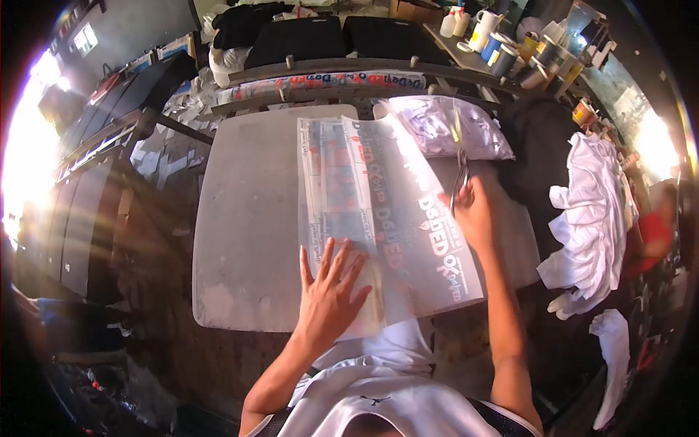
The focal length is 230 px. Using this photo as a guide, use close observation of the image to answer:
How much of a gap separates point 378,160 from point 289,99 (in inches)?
12.69

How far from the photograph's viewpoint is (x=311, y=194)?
466 millimetres

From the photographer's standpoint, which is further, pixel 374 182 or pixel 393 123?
pixel 393 123

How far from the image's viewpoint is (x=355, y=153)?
501 mm

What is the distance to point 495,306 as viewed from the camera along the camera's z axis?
0.321m

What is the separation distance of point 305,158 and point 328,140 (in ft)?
0.248

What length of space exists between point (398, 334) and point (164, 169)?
190.7 cm

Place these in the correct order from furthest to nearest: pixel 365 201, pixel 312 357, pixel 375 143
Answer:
1. pixel 375 143
2. pixel 365 201
3. pixel 312 357

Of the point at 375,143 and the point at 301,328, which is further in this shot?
the point at 375,143

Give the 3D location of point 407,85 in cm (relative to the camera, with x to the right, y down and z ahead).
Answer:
(18.2, -40.7, 61.8)

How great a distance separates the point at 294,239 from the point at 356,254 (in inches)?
4.90

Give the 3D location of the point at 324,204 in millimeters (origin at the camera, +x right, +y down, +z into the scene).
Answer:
(-53, -19, 458)

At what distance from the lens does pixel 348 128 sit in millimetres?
519

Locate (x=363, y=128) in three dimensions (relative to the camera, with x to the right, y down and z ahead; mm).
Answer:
(34, -215, 540)

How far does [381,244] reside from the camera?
437 mm

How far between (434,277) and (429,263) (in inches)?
1.17

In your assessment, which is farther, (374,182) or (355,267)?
(374,182)

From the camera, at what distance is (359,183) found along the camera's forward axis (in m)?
0.475

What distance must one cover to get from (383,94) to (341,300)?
0.585 m

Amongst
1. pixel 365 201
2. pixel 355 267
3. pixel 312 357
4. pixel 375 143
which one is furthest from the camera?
pixel 375 143

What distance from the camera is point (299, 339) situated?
30.3cm

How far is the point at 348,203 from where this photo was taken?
18.16 inches

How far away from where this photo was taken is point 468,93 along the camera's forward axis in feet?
4.450
